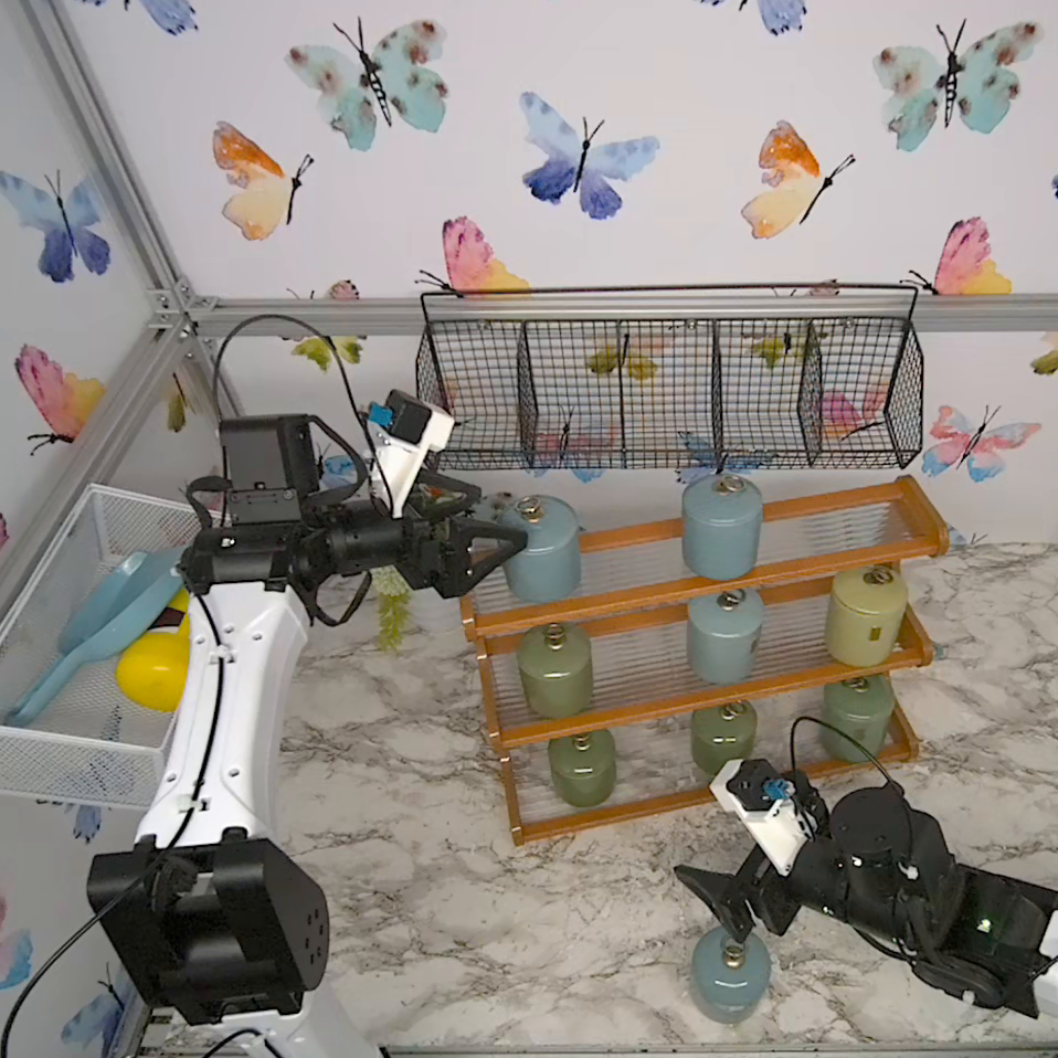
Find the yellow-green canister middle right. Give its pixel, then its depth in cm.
(865, 615), 87.1 cm
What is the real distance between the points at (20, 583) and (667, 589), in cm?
54.0
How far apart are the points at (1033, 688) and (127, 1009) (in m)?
1.125
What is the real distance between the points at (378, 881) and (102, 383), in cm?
59.9
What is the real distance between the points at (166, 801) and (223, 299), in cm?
72.1
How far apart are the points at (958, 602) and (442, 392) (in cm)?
75.8
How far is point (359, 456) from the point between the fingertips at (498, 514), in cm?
13.7
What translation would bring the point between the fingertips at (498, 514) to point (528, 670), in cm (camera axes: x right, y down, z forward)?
1.3, 14.4, 9.3
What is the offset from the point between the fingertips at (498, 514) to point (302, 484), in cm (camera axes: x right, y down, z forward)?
-12.6, -0.4, -12.0
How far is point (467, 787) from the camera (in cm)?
99.9
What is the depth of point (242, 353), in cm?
101.4
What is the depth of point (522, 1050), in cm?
83.4
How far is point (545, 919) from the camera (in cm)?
89.9
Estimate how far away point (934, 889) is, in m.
0.565
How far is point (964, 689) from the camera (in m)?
1.093
